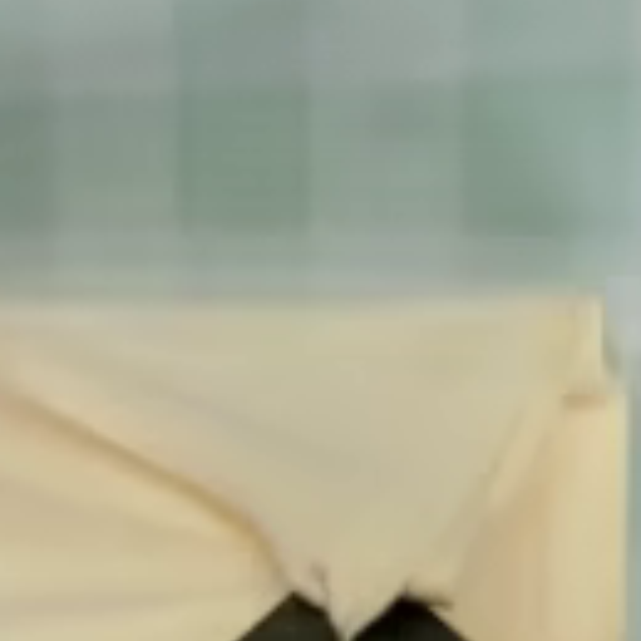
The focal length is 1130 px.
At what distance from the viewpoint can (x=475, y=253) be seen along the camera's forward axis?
286mm

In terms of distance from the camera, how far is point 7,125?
13.07 inches

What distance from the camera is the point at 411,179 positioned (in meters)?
0.291

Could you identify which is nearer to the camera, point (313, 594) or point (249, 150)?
point (313, 594)

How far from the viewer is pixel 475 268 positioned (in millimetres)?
287

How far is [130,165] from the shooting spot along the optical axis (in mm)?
319

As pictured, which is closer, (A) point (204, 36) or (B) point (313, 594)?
(B) point (313, 594)

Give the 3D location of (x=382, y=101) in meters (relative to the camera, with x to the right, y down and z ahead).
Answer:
(0.016, -0.055, 0.289)

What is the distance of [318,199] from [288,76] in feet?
0.107

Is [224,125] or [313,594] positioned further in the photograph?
[224,125]

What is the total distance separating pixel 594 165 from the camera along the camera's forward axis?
27.3 centimetres

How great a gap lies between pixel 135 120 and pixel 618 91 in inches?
5.14

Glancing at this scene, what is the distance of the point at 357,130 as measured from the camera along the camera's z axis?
0.294 metres

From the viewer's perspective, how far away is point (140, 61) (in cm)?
31.3

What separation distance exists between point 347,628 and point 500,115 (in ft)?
0.486

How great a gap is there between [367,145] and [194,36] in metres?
0.056

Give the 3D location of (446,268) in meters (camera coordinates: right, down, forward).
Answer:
(0.032, -0.013, 0.290)

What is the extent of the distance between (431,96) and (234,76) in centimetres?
5.4

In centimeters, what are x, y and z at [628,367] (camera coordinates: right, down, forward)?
(7.5, 1.1, 27.4)

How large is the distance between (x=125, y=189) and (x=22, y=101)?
4.1 centimetres

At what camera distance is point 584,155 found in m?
0.273
